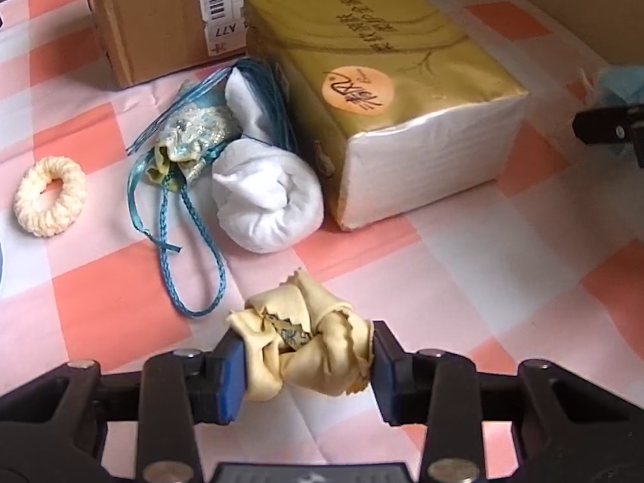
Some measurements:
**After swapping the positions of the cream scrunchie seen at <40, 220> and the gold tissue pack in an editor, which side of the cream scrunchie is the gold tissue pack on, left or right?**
Left.

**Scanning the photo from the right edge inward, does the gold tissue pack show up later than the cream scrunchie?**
No.

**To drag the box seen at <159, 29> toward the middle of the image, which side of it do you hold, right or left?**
Right.

